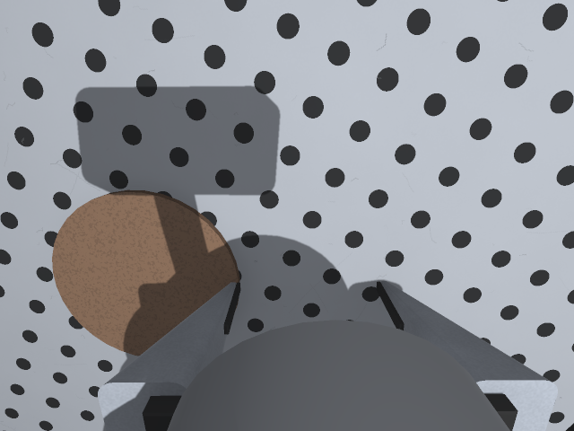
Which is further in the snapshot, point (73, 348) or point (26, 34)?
point (73, 348)

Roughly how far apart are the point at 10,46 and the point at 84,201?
72 millimetres

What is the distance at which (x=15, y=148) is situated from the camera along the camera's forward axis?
0.480 feet

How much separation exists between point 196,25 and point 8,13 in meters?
0.080

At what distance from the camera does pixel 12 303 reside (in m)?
0.175

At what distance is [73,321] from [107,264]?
50 millimetres

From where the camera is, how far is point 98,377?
0.623 feet

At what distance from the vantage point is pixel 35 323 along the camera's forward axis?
7.04 inches

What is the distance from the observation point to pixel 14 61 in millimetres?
134

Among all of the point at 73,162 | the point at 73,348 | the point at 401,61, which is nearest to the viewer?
the point at 401,61

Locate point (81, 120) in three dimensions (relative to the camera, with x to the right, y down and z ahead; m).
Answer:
(-0.095, -0.043, 0.141)

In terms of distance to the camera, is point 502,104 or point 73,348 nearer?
point 502,104

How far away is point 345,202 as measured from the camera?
0.482 ft

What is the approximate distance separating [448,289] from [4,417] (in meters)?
0.293

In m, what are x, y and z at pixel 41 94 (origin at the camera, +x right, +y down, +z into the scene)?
(-0.110, -0.054, 0.138)

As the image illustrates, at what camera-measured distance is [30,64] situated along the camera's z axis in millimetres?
134

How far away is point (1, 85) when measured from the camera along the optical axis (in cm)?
13.7
